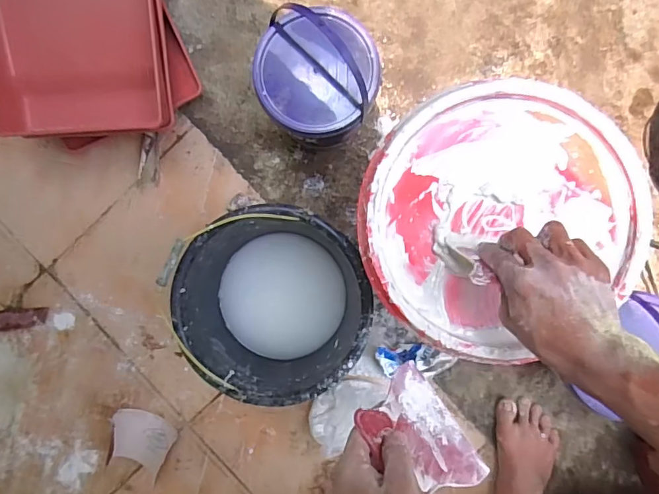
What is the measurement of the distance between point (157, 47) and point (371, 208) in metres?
0.490

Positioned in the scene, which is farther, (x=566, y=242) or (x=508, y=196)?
(x=508, y=196)

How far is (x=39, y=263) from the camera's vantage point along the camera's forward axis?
3.009 ft

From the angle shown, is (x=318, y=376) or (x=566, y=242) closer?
(x=566, y=242)

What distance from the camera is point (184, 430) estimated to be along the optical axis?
918 mm

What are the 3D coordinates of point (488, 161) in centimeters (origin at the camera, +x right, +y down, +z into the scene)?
(17.5, -9.4, 53.8)

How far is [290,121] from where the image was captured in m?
0.714

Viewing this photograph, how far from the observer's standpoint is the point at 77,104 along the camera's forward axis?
2.746ft

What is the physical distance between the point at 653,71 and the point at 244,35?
73.5 centimetres

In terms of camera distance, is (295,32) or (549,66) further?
(549,66)

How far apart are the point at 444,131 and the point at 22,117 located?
2.306 ft

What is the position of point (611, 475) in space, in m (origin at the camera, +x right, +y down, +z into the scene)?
(0.503, 0.408, 0.869)

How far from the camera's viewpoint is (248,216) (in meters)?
0.722

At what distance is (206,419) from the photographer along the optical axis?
91.6 centimetres

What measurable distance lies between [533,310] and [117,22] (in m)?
0.770

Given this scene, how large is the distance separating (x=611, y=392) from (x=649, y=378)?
0.089ft

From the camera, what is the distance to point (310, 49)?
0.711 meters

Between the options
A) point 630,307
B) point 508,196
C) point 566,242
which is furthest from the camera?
point 630,307

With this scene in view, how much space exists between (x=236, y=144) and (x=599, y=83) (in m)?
0.665

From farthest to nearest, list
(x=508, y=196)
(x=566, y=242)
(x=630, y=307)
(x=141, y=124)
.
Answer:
(x=141, y=124) → (x=630, y=307) → (x=508, y=196) → (x=566, y=242)

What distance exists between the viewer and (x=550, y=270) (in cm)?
40.8

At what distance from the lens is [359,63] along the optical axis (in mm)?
703

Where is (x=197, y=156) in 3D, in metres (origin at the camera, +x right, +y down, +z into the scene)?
(-0.243, -0.166, 0.898)
